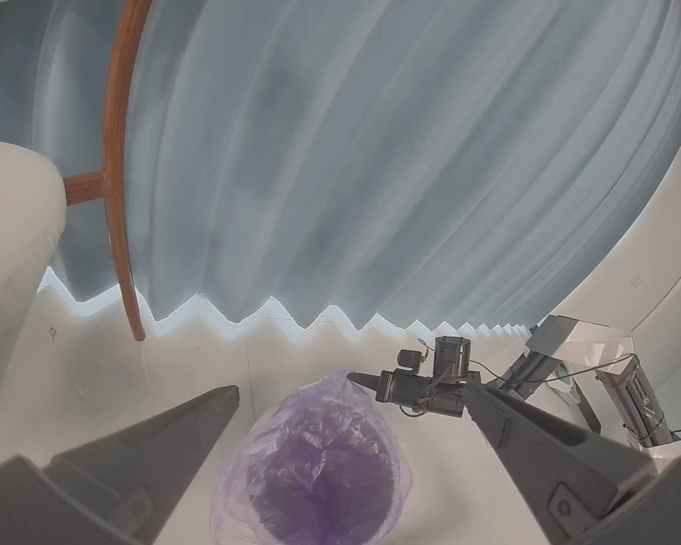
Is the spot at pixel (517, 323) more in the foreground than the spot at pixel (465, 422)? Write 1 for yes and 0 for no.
0
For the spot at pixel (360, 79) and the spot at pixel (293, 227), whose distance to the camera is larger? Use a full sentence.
Between the spot at pixel (360, 79) and the spot at pixel (293, 227), the greater distance from the camera belongs to the spot at pixel (293, 227).
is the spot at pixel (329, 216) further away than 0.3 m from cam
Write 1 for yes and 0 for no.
1
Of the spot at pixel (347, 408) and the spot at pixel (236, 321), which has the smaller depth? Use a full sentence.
In this photo, of the spot at pixel (347, 408) and the spot at pixel (236, 321), the one closer to the camera is the spot at pixel (347, 408).
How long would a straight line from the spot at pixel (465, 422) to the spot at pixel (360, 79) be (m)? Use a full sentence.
The spot at pixel (360, 79) lies at a distance from the spot at pixel (465, 422) of about 1.033 m.
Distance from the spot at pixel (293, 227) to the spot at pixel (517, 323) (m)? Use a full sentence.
The spot at pixel (517, 323) and the spot at pixel (293, 227) are 1.659 m apart.
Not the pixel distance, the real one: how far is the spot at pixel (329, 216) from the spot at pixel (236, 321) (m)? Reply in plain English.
Straight-line distance, the spot at pixel (329, 216) to the spot at pixel (236, 321): 0.347 m.
